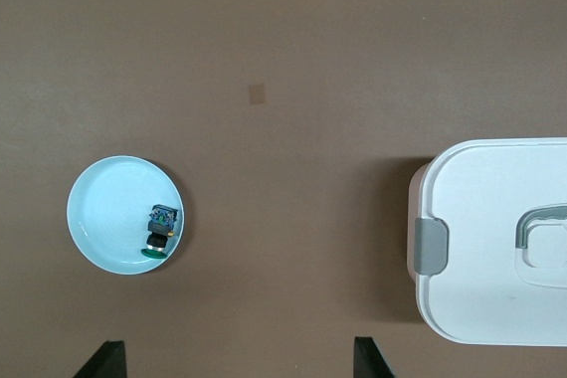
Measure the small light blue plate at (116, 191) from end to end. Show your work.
True span ≈ 18.3 cm
Edges: (125, 156), (125, 274)
Span in pixels = 274 − 156 = 118 px
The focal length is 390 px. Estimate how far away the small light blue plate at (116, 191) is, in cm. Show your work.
Depth = focal length × true span / span in pixels = 390 × 18.3 / 118 = 60.5 cm
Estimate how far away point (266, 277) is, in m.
0.608
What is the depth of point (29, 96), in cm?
59.9
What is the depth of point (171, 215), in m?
0.585
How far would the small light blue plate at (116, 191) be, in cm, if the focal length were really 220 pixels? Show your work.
Depth = focal length × true span / span in pixels = 220 × 18.3 / 118 = 34.1 cm
